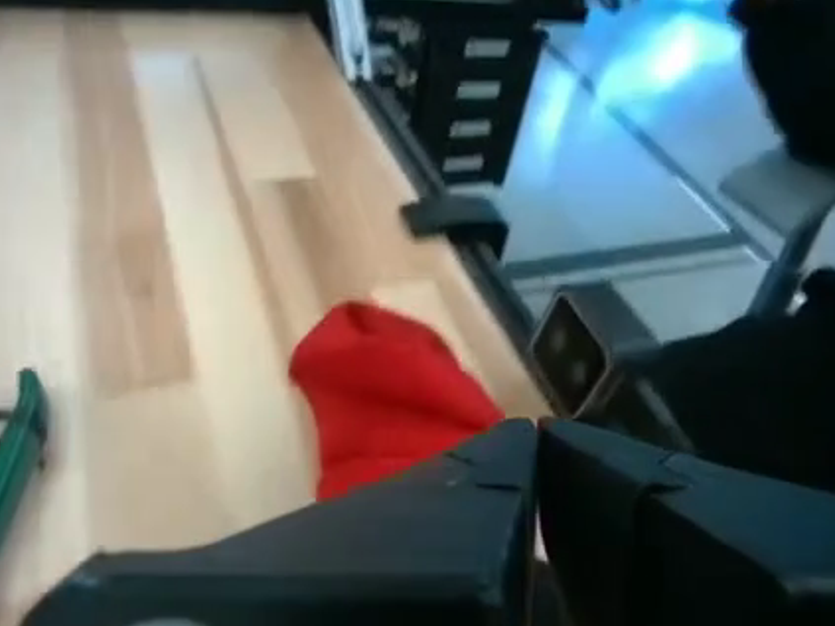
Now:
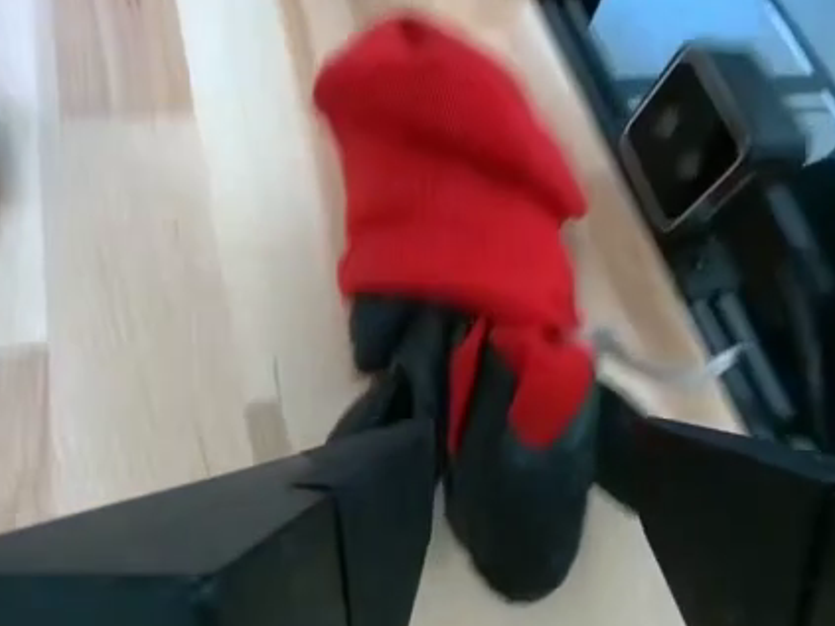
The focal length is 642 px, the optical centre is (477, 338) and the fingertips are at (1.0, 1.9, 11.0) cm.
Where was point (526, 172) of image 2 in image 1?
[451, 409]
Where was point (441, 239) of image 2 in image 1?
[390, 465]
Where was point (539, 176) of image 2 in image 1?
[462, 410]
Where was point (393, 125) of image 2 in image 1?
[351, 390]
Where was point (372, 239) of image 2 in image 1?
[339, 470]
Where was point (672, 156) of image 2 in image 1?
[566, 366]
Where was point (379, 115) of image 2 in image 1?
[341, 385]
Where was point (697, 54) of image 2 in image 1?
[570, 293]
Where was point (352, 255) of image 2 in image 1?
[325, 483]
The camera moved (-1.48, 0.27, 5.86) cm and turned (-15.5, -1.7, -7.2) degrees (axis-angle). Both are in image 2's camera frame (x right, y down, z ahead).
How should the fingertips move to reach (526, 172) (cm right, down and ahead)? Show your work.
Same point in image 1: (451, 409)
Lens distortion: small
Corrected for the turn = (451, 409) rotated by (15.5, 1.7, 7.2) degrees = (472, 232)
Disparity in y = 232 - 172 = 60 px
Pixels from centre = 232 - 338 = -106 px
Depth = (focal length · move down - pixels from centre · move ahead) / disparity = (642 · 0.27 - (-106) · 5.86) / 60 = (173.34 - (-621.16)) / 60 = 794.5 / 60 = 13.2 cm
Right of the camera = (x - centre x) · depth / focal length = (526 - 477) · 13.2 / 642 = 1.0 cm
Down from the camera = (y - centre y) · depth / focal length = (172 - 338) · 13.2 / 642 = -3.4 cm
From the fingertips = (right, down, depth) - fingertips = (1.0, -3.4, 13.2) - (1.0, 1.9, 11.0) = (0.0, -5.3, 2.2) cm
Between the fingers? no
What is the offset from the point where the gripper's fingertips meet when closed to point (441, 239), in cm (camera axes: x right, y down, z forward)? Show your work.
Same point in image 1: (390, 465)
Lens distortion: small
Corrected for the turn = (390, 465) rotated by (15.5, 1.7, 7.2) degrees = (406, 279)
Disparity in y = 279 - 239 = 40 px
Pixels from centre = 279 - 338 = -59 px
Depth = (focal length · move down - pixels from centre · move ahead) / disparity = (642 · 0.27 - (-59) · 5.86) / 40 = (173.34 - (-345.74)) / 40 = 519.08 / 40 = 13.0 cm
Right of the camera = (x - centre x) · depth / focal length = (441 - 477) · 13.0 / 642 = -0.7 cm
Down from the camera = (y - centre y) · depth / focal length = (239 - 338) · 13.0 / 642 = -2.0 cm
From the fingertips = (right, down, depth) - fingertips = (-0.7, -2.0, 13.0) - (1.0, 1.9, 11.0) = (-1.7, -3.9, 2.0) cm
Between the fingers? no
